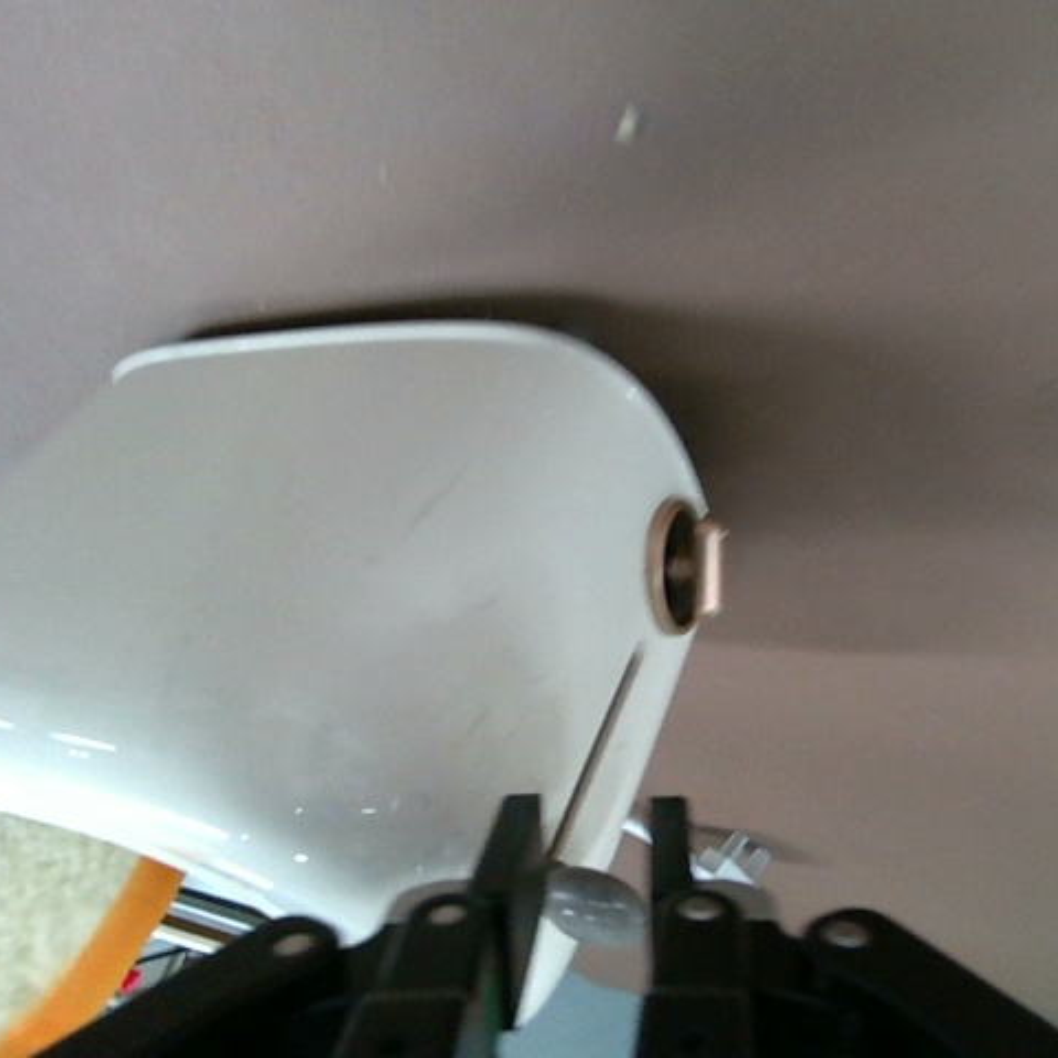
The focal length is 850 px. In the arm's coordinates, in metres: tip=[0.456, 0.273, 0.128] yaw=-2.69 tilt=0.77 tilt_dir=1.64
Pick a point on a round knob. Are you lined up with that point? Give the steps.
Round knob: pixel (688, 567)
Spot straight below the gripper: (777, 381)
Error right in the picture ≈ -0.013 m
Error up in the picture ≈ -0.038 m
Picture right, in the arm's axes = (cos(yaw), sin(yaw)) = (cos(-2.69), sin(-2.69)) = (-0.900, -0.436)
Picture up, in the arm's axes = (-sin(yaw), cos(yaw)) = (0.436, -0.900)
Move = error right × picture right + error up × picture up = -0.013 × (-0.900, -0.436) + (-0.038) × (0.436, -0.900) = (-0.005, 0.040) m
Target = tip + move = (0.456, 0.273) + (-0.005, 0.040) = (0.451, 0.313) m
Distance to move = √((-0.005)² + 0.040²) = 0.040 m
Lined up (within 0.02 m)? 0.040 ≥ 0.02, so no
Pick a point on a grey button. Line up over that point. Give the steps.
Grey button: pixel (594, 904)
Spot straight below the gripper: (777, 381)
Error right in the picture ≈ -0.001 m
Error up in the picture ≈ -0.028 m
Picture right, in the arm's axes = (cos(yaw), sin(yaw)) = (cos(-2.69), sin(-2.69)) = (-0.900, -0.436)
Picture up, in the arm's axes = (-sin(yaw), cos(yaw)) = (0.436, -0.900)
Move = error right × picture right + error up × picture up = -0.001 × (-0.900, -0.436) + (-0.028) × (0.436, -0.900) = (-0.011, 0.026) m
Target = tip + move = (0.456, 0.273) + (-0.011, 0.026) = (0.445, 0.299) m
Distance to move = √((-0.011)² + 0.026²) = 0.028 m
Lined up to begin with (within 0.02 m)? 0.028 ≥ 0.02, so no
